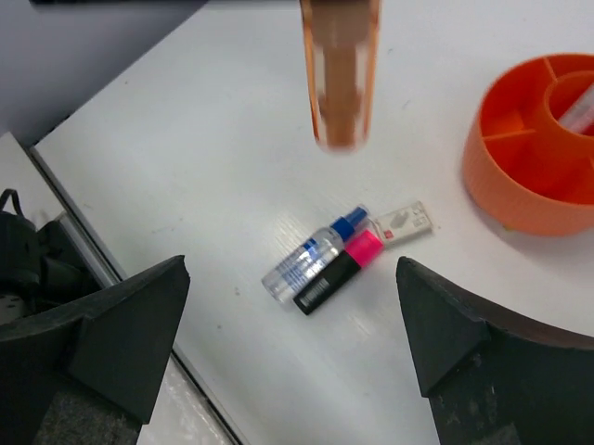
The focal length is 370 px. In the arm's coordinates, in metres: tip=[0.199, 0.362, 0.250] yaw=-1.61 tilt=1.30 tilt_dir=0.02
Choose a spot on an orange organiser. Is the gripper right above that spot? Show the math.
Orange organiser: pixel (526, 167)
Spot straight below the gripper: (349, 333)
Gap right in the image ~ 0.168 m
Gap up in the image ~ 0.131 m
Image right, in the arm's axes = (cos(yaw), sin(yaw)) = (cos(-1.61), sin(-1.61)) = (-0.039, -0.999)
Image up, in the arm's axes = (-sin(yaw), cos(yaw)) = (0.999, -0.039)
Move = gap right * image right + gap up * image up = 0.168 * (-0.039, -0.999) + 0.131 * (0.999, -0.039) = (0.124, -0.173) m
New position = tip + move = (0.199, 0.362) + (0.124, -0.173) = (0.323, 0.189) m
Distance to move = sqrt(0.124**2 + (-0.173)**2) = 0.213 m
Lined up (within 0.02 m)? 0.213 >= 0.02, so no
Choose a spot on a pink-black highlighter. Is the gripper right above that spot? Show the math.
Pink-black highlighter: pixel (366, 246)
Spot straight below the gripper: (349, 333)
Gap right in the image ~ 0.022 m
Gap up in the image ~ 0.083 m
Image right, in the arm's axes = (cos(yaw), sin(yaw)) = (cos(-1.61), sin(-1.61)) = (-0.039, -0.999)
Image up, in the arm's axes = (-sin(yaw), cos(yaw)) = (0.999, -0.039)
Move = gap right * image right + gap up * image up = 0.022 * (-0.039, -0.999) + 0.083 * (0.999, -0.039) = (0.082, -0.025) m
New position = tip + move = (0.199, 0.362) + (0.082, -0.025) = (0.281, 0.337) m
Distance to move = sqrt(0.082**2 + (-0.025)**2) = 0.086 m
Lined up (within 0.02 m)? 0.086 >= 0.02, so no
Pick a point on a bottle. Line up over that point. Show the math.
Bottle: pixel (308, 260)
Spot straight below the gripper: (349, 333)
Gap right in the image ~ -0.035 m
Gap up in the image ~ 0.068 m
Image right, in the arm's axes = (cos(yaw), sin(yaw)) = (cos(-1.61), sin(-1.61)) = (-0.039, -0.999)
Image up, in the arm's axes = (-sin(yaw), cos(yaw)) = (0.999, -0.039)
Move = gap right * image right + gap up * image up = -0.035 * (-0.039, -0.999) + 0.068 * (0.999, -0.039) = (0.069, 0.032) m
New position = tip + move = (0.199, 0.362) + (0.069, 0.032) = (0.268, 0.394) m
Distance to move = sqrt(0.069**2 + 0.032**2) = 0.076 m
Lined up before moving (within 0.02 m)? 0.076 >= 0.02, so no
